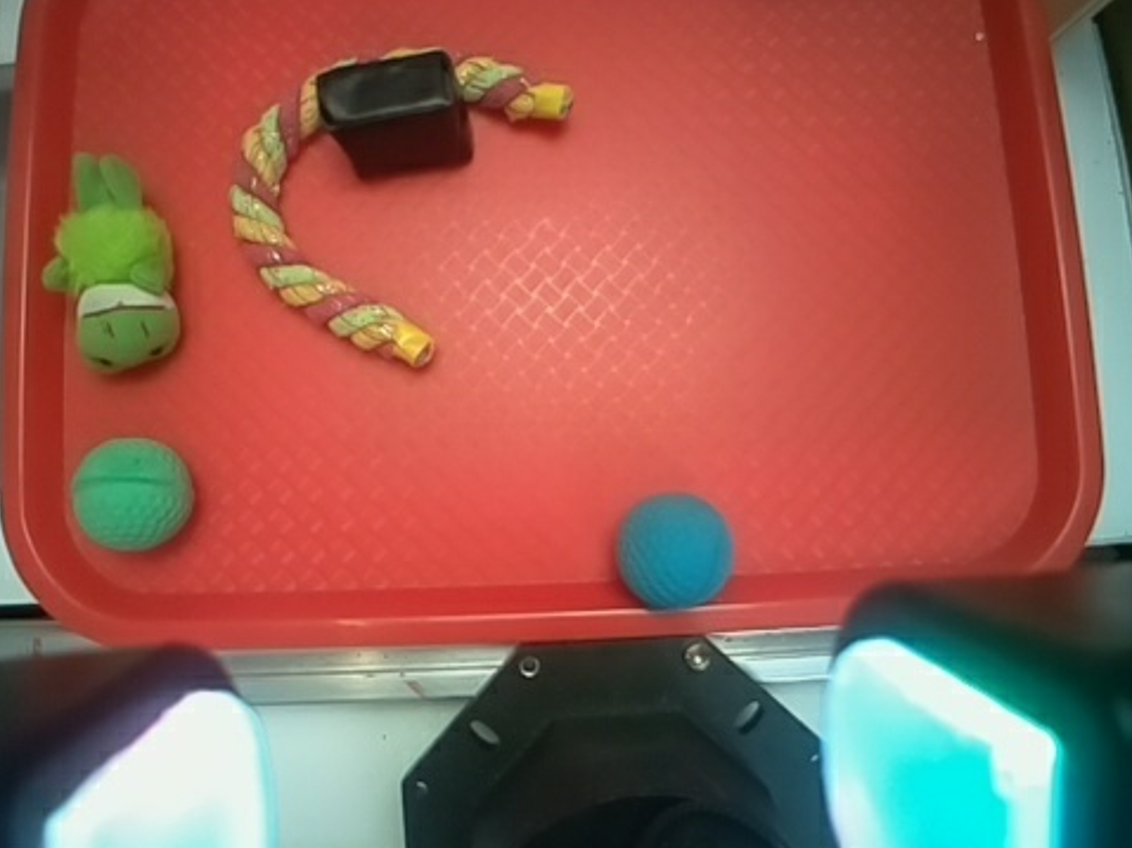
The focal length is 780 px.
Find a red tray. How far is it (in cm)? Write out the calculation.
Pixel: (773, 290)
Endpoints: (7, 269), (1074, 233)
Span in pixels = sqrt((1074 - 7)^2 + (269 - 233)^2) = 1068 px
True span ≈ 40.4 cm
Depth = focal length * true span / span in pixels = 780 * 40.4 / 1068 = 29.5 cm
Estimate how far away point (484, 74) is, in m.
0.29
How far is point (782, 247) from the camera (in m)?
0.30
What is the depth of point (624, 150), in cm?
30.4
